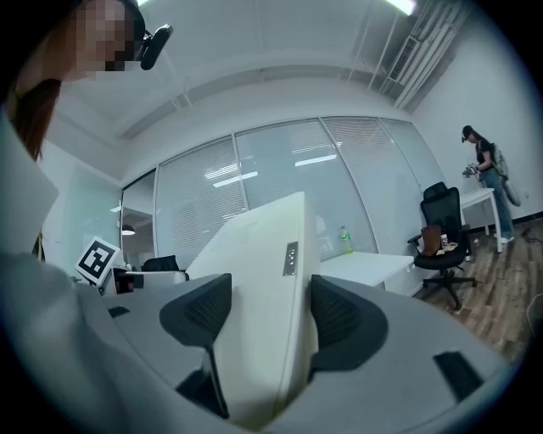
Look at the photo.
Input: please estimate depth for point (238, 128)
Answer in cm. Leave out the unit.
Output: 134.8
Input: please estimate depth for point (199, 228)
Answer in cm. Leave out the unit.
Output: 114.2
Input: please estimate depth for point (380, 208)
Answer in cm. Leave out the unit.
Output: 109.0
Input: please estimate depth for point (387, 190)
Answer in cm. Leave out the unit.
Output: 112.7
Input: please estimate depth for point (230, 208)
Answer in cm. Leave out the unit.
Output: 116.9
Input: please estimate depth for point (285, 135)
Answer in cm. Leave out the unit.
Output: 131.9
